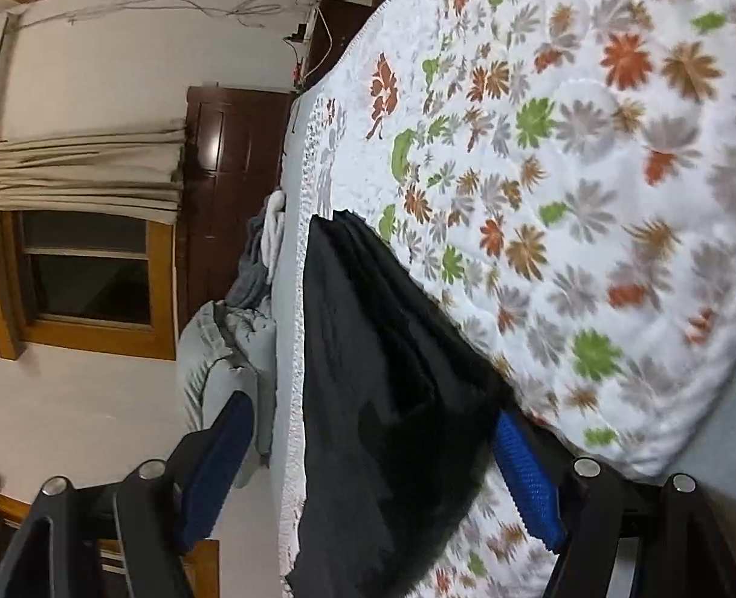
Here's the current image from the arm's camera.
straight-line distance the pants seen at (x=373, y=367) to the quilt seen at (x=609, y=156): 11.0 cm.
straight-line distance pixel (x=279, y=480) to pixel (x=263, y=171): 146.8 cm.
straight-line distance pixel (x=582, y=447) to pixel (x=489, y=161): 8.7 cm.
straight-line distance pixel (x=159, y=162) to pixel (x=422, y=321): 200.6 cm.
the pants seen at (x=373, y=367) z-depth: 14.3 cm.
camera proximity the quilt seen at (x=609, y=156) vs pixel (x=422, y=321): The quilt seen at (x=609, y=156).
